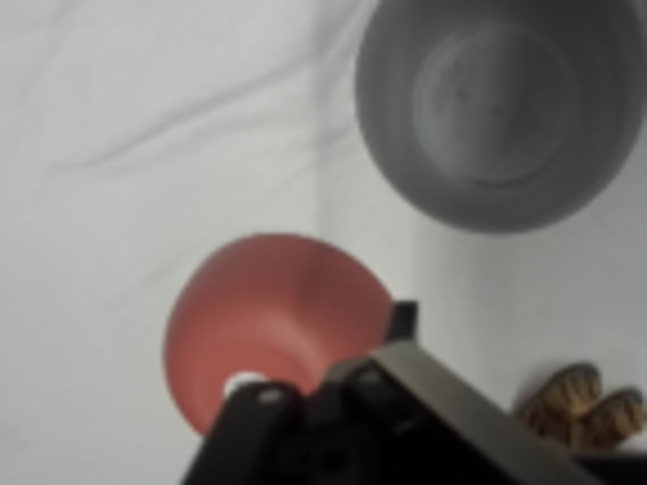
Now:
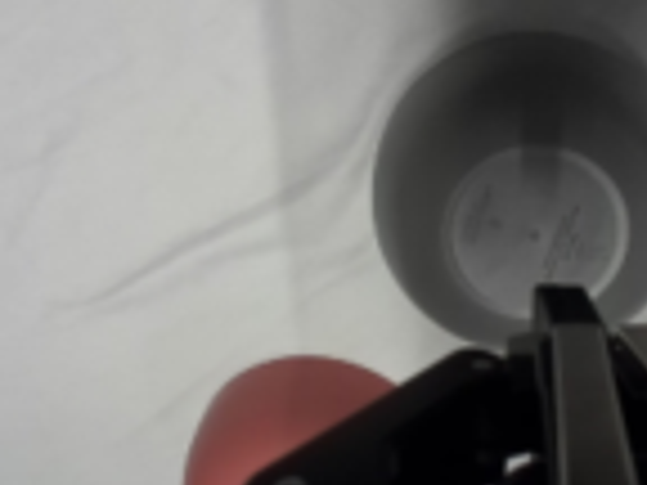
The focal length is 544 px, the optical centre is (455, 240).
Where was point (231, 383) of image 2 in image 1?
[215, 255]
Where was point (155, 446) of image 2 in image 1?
[141, 310]
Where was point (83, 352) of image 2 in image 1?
[81, 212]
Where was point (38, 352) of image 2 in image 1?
[40, 209]
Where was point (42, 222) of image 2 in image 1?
[52, 81]
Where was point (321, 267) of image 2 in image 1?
[306, 146]
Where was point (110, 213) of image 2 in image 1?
[115, 78]
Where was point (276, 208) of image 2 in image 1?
[269, 86]
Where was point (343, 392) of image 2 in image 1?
[317, 265]
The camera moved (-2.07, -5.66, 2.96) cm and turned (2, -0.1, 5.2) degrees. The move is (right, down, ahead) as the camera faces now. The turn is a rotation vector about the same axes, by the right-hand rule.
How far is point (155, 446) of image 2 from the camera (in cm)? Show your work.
Same point in image 1: (141, 310)
Lens distortion: small
Without the rotation = (141, 310) rotated by (-2, 0.1, -5.2) degrees = (149, 358)
Shift in y = 358 - 446 = -88 px
Pixels from centre = 358 - 240 = 118 px
Depth = (focal length * move down - pixels from centre * move ahead) / shift = (544 * (-5.66) - 118 * 2.96) / (-88) = (-3079.04 - 349.28) / (-88) = -3428.32 / (-88) = 39.0 cm
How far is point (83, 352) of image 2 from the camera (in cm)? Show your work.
Same point in image 1: (81, 212)
Lens distortion: small
Without the rotation = (81, 212) rotated by (-2, 0.1, -5.2) degrees = (82, 265)
Shift in y = 265 - 352 = -87 px
Pixels from centre = 265 - 240 = 25 px
Depth = (focal length * move down - pixels from centre * move ahead) / shift = (544 * (-5.66) - 25 * 2.96) / (-87) = (-3079.04 - 74) / (-87) = -3153.04 / (-87) = 36.2 cm
